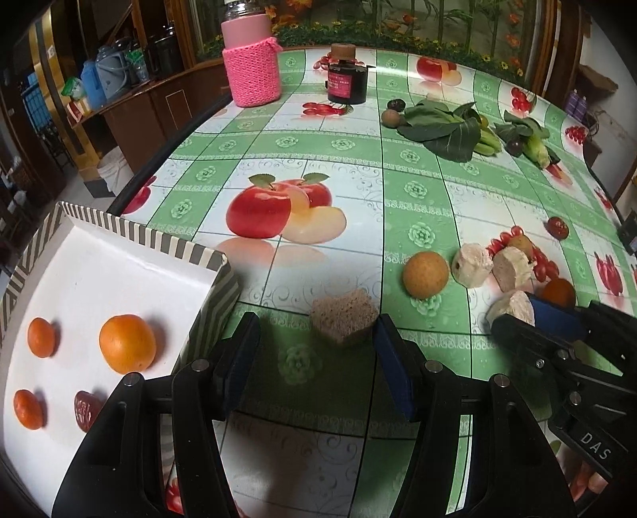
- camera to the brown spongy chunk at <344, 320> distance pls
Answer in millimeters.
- Around 118 mm
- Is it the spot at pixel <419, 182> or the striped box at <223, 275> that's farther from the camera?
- The spot at pixel <419, 182>
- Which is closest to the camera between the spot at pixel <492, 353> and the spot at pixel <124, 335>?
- The spot at pixel <124, 335>
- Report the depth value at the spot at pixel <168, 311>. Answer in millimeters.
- Around 126 mm
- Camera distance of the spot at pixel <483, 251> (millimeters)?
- Around 131 mm
